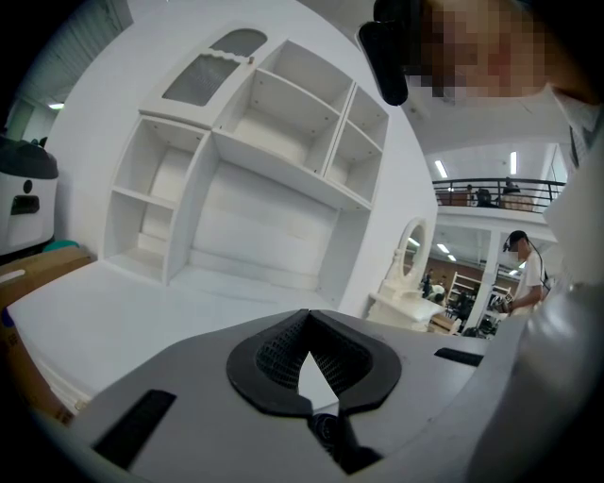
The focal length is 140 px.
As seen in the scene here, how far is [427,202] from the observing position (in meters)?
1.461

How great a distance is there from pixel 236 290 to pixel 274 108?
2.753 ft

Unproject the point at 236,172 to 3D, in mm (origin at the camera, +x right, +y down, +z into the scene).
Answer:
(-313, -313, 579)

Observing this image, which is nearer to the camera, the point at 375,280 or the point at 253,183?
the point at 253,183

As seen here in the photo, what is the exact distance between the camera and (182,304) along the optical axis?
31.2cm

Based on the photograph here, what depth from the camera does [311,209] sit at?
2.520ft

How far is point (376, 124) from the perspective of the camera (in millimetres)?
694

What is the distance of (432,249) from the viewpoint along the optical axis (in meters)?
4.611

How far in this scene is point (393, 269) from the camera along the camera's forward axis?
1.202 meters

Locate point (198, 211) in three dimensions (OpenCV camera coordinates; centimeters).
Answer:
(-44.2, -12.0, 50.7)

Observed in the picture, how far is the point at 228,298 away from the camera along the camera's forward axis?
448 mm

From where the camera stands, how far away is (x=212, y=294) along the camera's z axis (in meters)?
0.426

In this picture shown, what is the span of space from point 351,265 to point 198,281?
65.5 cm

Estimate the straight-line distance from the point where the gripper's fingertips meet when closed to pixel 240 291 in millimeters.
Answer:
519

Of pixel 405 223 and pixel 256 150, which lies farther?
pixel 405 223

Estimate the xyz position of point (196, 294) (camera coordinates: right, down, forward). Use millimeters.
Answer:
(-353, 178, 383)

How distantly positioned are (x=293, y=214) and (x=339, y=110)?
21.82 inches

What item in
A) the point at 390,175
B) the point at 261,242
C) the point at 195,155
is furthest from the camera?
the point at 390,175

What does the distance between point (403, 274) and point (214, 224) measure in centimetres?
164.8

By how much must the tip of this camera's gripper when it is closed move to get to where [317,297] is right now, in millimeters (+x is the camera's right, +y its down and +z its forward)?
(60, 256, 628)

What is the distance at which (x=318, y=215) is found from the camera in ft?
2.593

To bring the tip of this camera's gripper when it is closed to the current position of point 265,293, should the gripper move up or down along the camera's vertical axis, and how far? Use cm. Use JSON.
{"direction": "down", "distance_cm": 17.9}

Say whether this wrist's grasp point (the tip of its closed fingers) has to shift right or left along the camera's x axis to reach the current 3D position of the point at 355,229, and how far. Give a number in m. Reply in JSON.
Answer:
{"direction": "right", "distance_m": 0.246}

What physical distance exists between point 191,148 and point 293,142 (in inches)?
19.11

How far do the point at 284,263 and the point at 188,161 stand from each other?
67.4 centimetres

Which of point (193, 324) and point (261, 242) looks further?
point (261, 242)

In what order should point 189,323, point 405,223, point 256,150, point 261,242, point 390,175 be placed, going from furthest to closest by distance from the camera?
1. point 405,223
2. point 390,175
3. point 261,242
4. point 256,150
5. point 189,323
